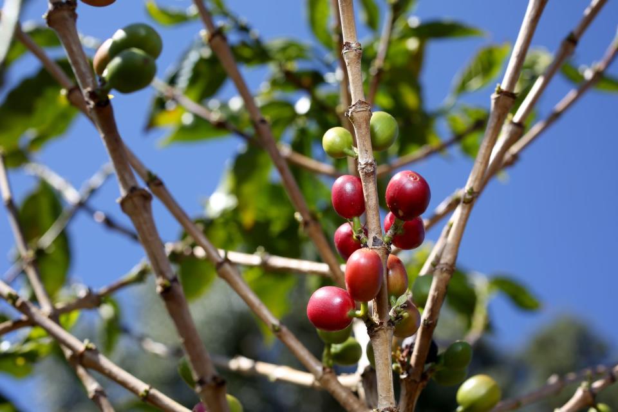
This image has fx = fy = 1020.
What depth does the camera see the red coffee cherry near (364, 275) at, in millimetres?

~281 millimetres.

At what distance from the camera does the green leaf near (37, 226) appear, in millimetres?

~688 millimetres.

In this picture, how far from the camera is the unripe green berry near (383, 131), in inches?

~12.3 inches.

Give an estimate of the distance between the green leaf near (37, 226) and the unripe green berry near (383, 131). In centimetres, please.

~42.9 centimetres.

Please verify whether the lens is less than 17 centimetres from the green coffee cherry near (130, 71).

No.

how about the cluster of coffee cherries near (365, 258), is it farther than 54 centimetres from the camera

No.

